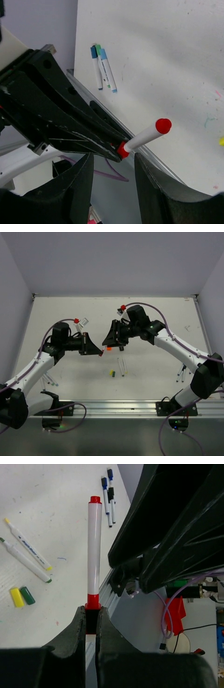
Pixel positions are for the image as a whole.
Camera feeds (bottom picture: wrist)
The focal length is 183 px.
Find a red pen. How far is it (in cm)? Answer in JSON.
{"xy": [94, 548], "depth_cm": 13.1}
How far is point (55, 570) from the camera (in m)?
0.364
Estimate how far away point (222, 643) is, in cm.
235.4
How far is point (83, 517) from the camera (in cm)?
44.9
